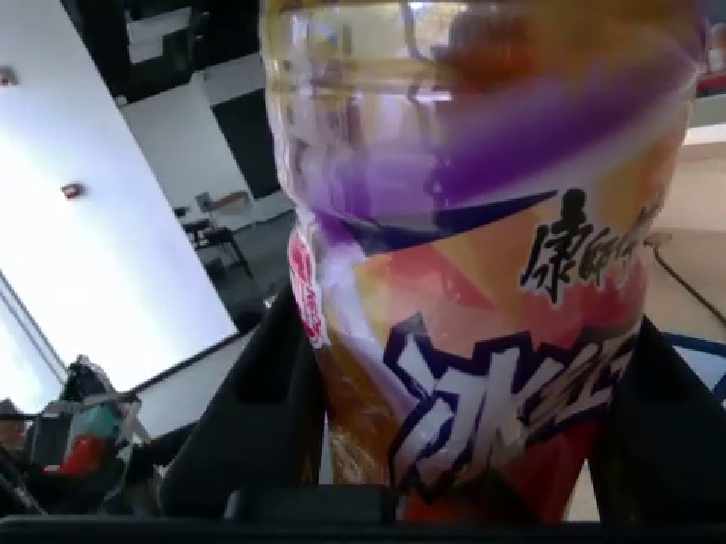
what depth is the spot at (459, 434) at 2.9 in
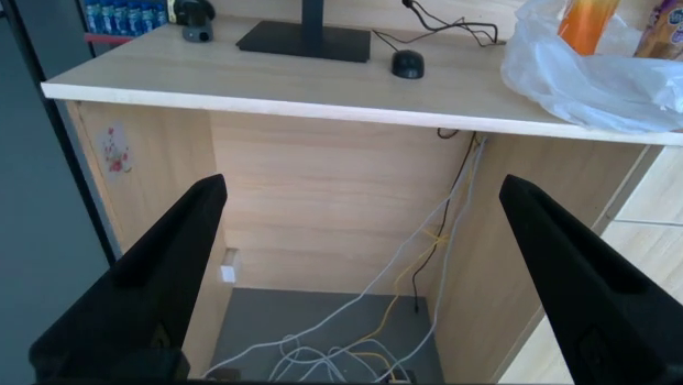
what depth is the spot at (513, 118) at 17.8 in
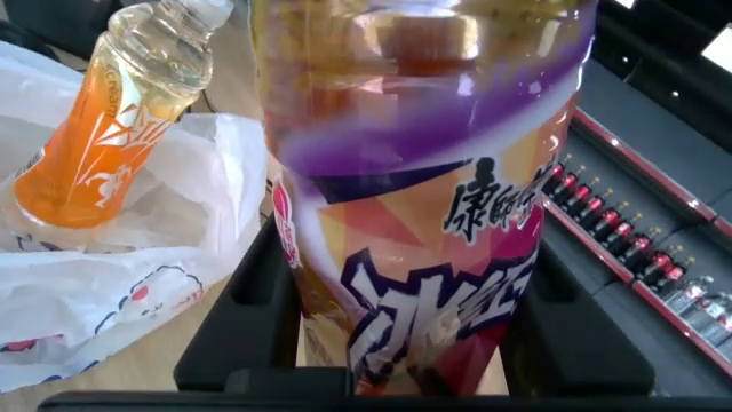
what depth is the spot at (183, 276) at 9.8 in
